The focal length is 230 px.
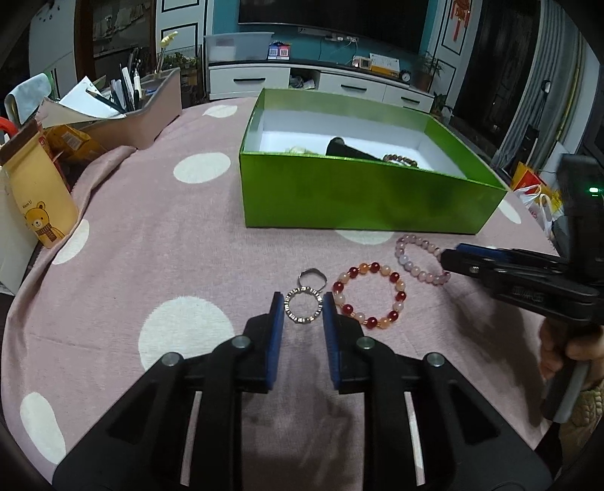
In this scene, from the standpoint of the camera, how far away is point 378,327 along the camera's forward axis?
0.15 m

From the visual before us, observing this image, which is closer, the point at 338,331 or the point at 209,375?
the point at 209,375

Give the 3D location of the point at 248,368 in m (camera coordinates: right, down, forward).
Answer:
(-0.017, 0.041, 0.065)

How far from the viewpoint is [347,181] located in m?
0.17

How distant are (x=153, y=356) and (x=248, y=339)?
10.0 centimetres

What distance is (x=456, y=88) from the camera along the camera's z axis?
1860mm

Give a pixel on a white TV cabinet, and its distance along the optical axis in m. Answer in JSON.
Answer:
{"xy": [321, 81], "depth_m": 1.504}

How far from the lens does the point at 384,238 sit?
210 mm

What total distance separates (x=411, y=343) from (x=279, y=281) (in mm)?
111

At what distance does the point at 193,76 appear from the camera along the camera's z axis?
1.32 meters

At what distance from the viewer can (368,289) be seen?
17.2 cm

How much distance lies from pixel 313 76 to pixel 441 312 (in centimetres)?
193.8

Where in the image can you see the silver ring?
[303, 311]

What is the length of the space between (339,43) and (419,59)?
863 mm

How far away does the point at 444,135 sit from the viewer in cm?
28.1

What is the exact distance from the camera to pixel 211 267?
6.69 inches

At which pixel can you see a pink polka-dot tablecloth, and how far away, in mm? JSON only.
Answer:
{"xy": [151, 246], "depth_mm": 173}

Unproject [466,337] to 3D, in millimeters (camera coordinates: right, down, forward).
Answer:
(139, 83, 147)

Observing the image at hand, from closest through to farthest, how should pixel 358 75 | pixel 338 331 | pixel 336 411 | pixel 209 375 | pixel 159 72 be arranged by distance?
1. pixel 209 375
2. pixel 338 331
3. pixel 336 411
4. pixel 159 72
5. pixel 358 75

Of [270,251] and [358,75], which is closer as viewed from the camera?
[270,251]
